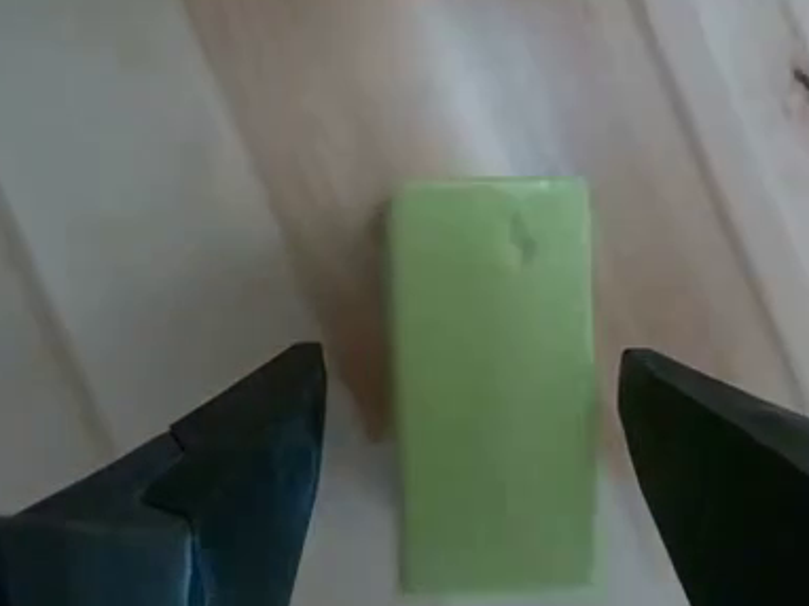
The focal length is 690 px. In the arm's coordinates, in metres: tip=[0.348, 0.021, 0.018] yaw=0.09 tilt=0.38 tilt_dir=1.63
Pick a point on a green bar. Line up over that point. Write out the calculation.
Green bar: at (492, 282)
Going straight down, the gripper lands at: (479, 374)
Error right in the image ~ 0.000 m
Error up in the image ~ 0.015 m
Image right, in the arm's axes = (cos(yaw), sin(yaw)) = (cos(0.09), sin(0.09)) = (0.996, 0.090)
Image up, in the arm's axes = (-sin(yaw), cos(yaw)) = (-0.090, 0.996)
Move = error right * image right + error up * image up = 0.000 * (0.996, 0.090) + 0.015 * (-0.090, 0.996) = (-0.001, 0.015) m
Goal = tip + move = (0.348, 0.021) + (-0.001, 0.015) = (0.347, 0.036) m
Distance to move = sqrt((-0.001)**2 + 0.015**2) = 0.015 m
Lined up before moving (within 0.02 m)? 0.015 < 0.02, so yes
